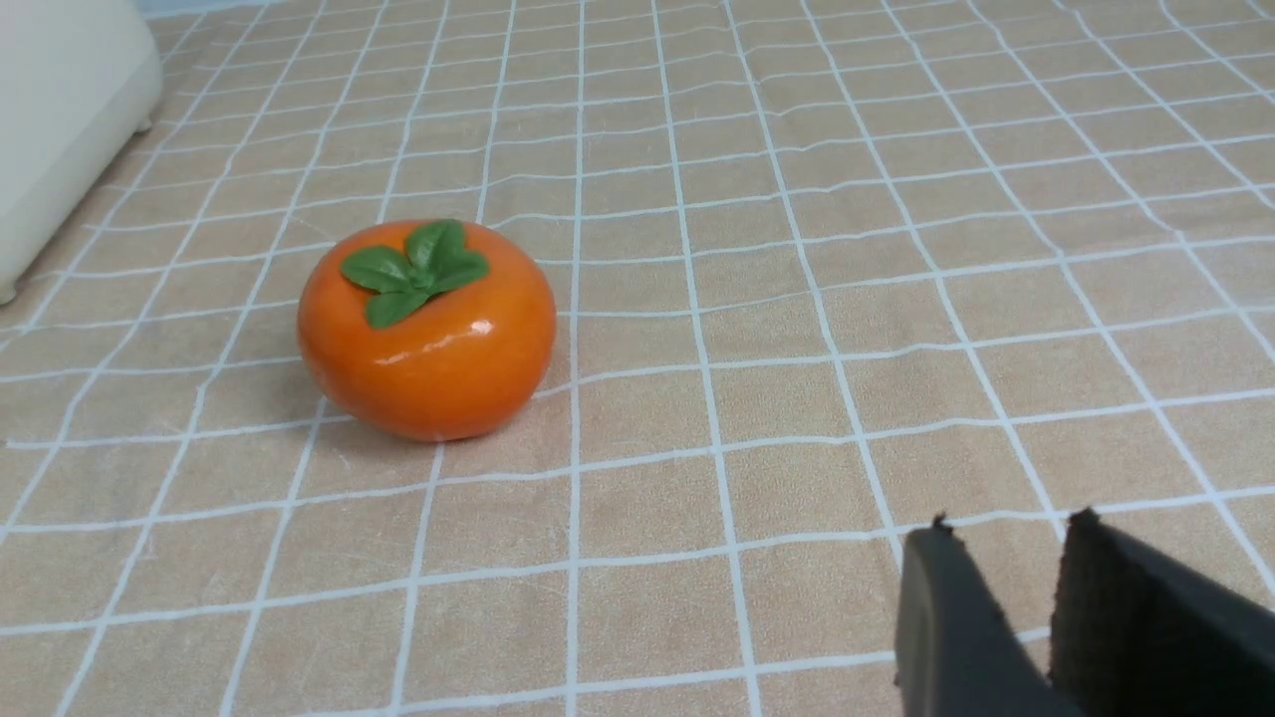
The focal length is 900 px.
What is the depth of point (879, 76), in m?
0.504
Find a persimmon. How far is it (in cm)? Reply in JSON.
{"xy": [428, 340], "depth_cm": 28.1}
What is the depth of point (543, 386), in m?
0.333
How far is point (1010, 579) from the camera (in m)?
0.256
